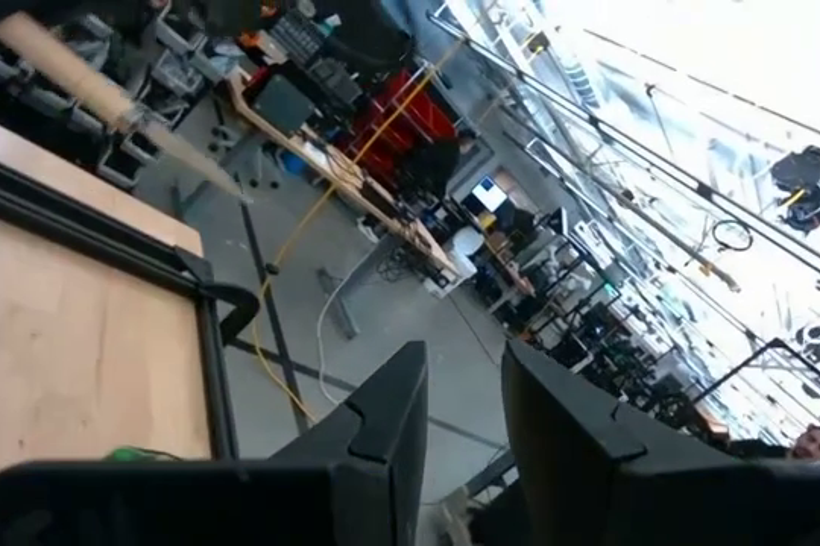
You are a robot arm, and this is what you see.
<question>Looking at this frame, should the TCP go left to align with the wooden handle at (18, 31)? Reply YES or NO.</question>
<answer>YES</answer>
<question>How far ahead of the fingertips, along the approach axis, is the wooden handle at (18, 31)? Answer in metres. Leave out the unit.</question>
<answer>0.175</answer>
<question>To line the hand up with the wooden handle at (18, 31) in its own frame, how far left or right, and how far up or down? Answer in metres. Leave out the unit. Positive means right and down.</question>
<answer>[-0.209, -0.086]</answer>
